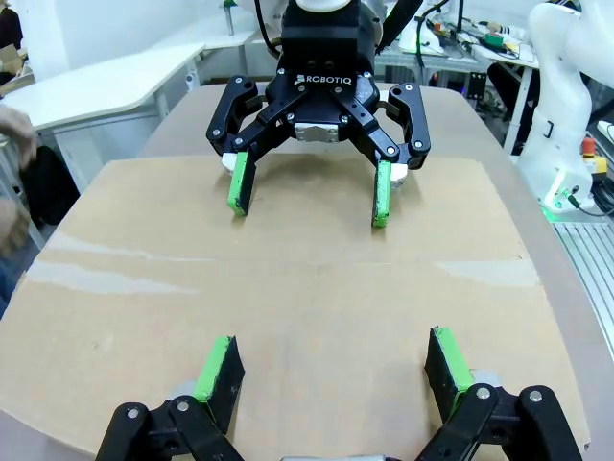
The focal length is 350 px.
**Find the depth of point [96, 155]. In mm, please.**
1516 millimeters.

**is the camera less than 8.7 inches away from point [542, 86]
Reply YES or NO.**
NO.

